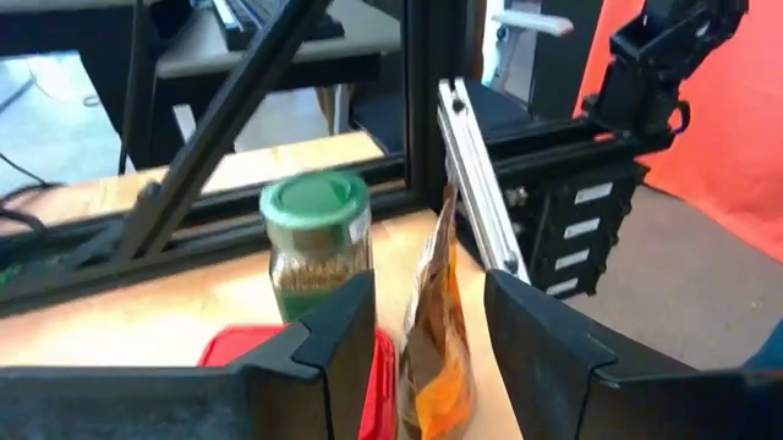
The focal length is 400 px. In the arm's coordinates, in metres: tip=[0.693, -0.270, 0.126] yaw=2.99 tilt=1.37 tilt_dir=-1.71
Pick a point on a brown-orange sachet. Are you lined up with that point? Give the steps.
Brown-orange sachet: at (431, 320)
Spot straight below the gripper: (431, 407)
Error right in the picture ~ 0.000 m
Error up in the picture ~ 0.012 m
Picture right, in the arm's axes = (cos(yaw), sin(yaw)) = (cos(2.99), sin(2.99)) = (-0.989, 0.151)
Picture up, in the arm's axes = (-sin(yaw), cos(yaw)) = (-0.151, -0.989)
Move = error right * picture right + error up * picture up = 0.000 * (-0.989, 0.151) + 0.012 * (-0.151, -0.989) = (-0.002, -0.012) m
New position = tip + move = (0.693, -0.270) + (-0.002, -0.012) = (0.691, -0.282) m
Length of the move = sqrt((-0.002)**2 + (-0.012)**2) = 0.012 m
Lined up (within 0.02 m)? 0.012 < 0.02, so yes
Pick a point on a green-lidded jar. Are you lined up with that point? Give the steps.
Green-lidded jar: at (319, 238)
Spot straight below the gripper: (431, 407)
Error right in the picture ~ -0.040 m
Error up in the picture ~ 0.043 m
Picture right, in the arm's axes = (cos(yaw), sin(yaw)) = (cos(2.99), sin(2.99)) = (-0.989, 0.151)
Picture up, in the arm's axes = (-sin(yaw), cos(yaw)) = (-0.151, -0.989)
Move = error right * picture right + error up * picture up = -0.040 * (-0.989, 0.151) + 0.043 * (-0.151, -0.989) = (0.033, -0.049) m
New position = tip + move = (0.693, -0.270) + (0.033, -0.049) = (0.726, -0.319) m
Length of the move = sqrt(0.033**2 + (-0.049)**2) = 0.059 m
Lined up (within 0.02 m)? 0.059 >= 0.02, so no
